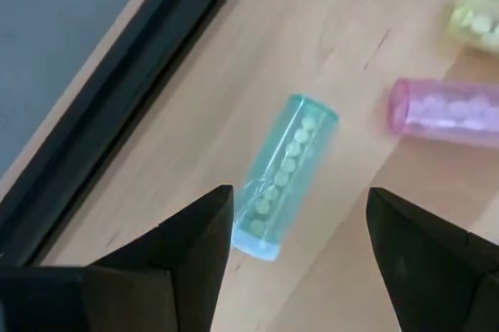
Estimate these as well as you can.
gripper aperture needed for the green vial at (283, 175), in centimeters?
It measures about 2.5 cm.
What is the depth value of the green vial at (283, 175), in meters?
The green vial at (283, 175) sits about 0.144 m away.
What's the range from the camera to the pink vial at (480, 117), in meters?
0.132 m.
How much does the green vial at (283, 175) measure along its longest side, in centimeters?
My estimate is 7.1 cm.
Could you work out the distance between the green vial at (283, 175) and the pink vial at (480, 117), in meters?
I get 0.080 m.
